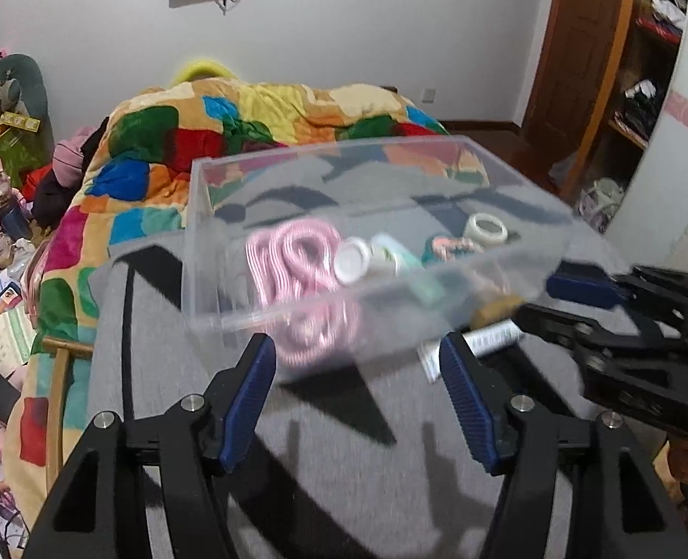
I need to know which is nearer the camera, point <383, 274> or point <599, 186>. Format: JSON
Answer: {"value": "point <383, 274>"}
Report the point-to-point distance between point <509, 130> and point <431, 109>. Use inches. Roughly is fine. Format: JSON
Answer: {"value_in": 31}
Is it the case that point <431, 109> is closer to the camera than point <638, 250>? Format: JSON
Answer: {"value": false}
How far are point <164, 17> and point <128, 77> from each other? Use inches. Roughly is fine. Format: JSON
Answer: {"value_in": 13}
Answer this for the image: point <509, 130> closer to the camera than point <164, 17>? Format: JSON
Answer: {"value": false}
